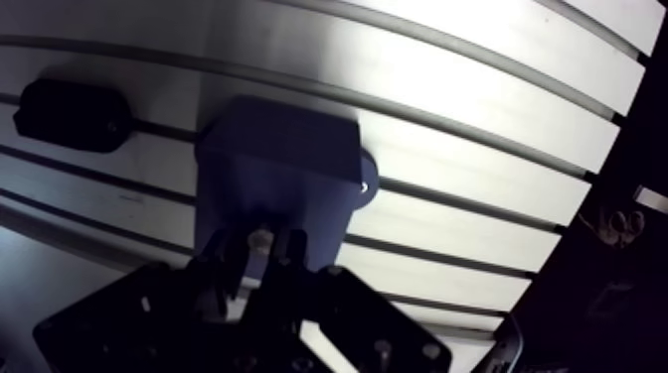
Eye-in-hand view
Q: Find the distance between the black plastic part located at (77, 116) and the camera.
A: about 21.2 cm
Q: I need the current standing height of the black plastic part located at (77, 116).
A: about 2.6 cm
